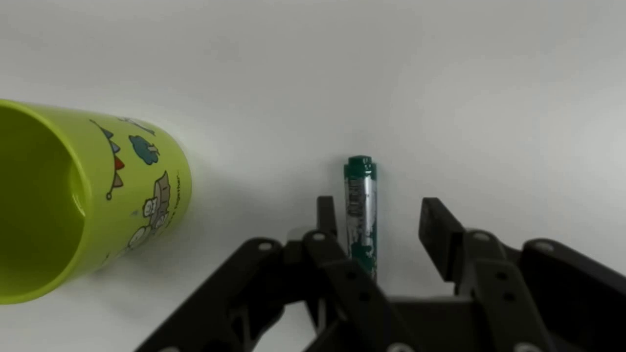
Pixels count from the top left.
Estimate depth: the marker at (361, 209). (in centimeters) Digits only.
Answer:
21
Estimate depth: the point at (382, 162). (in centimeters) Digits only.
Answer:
22
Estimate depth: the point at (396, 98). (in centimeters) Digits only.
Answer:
22
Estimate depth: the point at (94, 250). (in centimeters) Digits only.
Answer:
15
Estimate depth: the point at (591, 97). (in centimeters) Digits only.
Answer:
21
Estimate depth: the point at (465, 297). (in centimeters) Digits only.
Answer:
10
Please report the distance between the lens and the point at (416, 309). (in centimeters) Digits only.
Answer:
9
